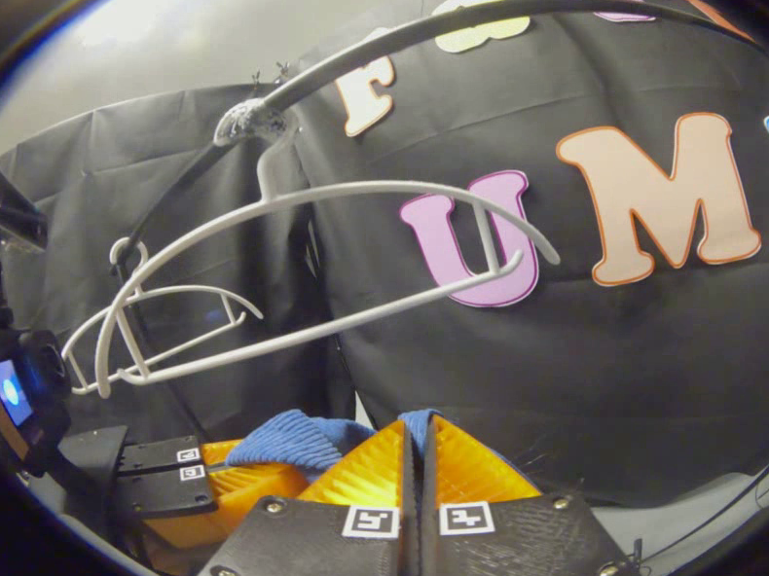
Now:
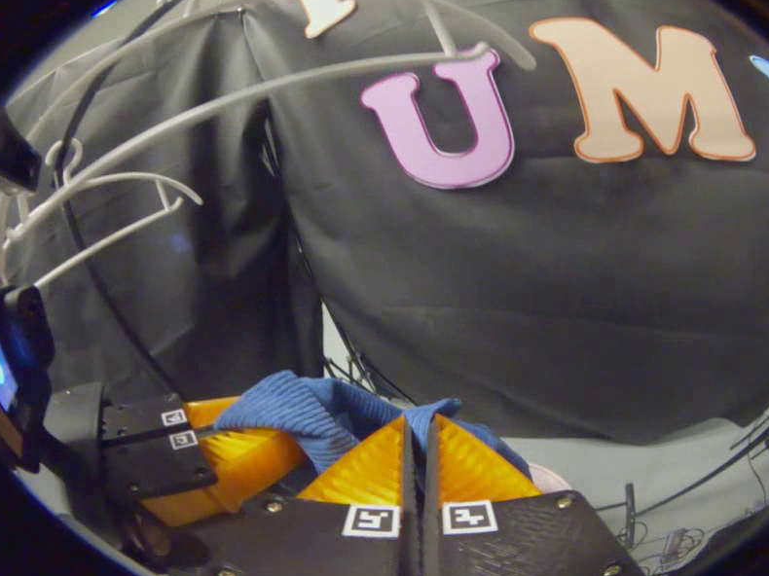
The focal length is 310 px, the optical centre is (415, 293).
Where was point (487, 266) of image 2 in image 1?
[512, 374]
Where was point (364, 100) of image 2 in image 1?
[403, 215]
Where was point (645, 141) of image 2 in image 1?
[656, 259]
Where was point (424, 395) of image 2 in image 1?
hidden
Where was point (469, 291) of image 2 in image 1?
[496, 394]
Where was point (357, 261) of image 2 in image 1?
[394, 362]
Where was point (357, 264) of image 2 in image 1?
[394, 365]
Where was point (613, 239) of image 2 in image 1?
[625, 349]
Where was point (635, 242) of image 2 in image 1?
[644, 349]
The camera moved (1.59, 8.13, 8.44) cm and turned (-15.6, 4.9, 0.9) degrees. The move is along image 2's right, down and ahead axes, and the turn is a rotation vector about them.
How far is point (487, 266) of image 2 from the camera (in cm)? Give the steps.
In image 1: (512, 374)
Lens distortion: too large to triangulate
Depth by eye: about 62.1 cm
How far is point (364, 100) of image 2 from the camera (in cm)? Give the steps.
In image 1: (403, 215)
Lens distortion: too large to triangulate
Depth by eye: about 53.2 cm
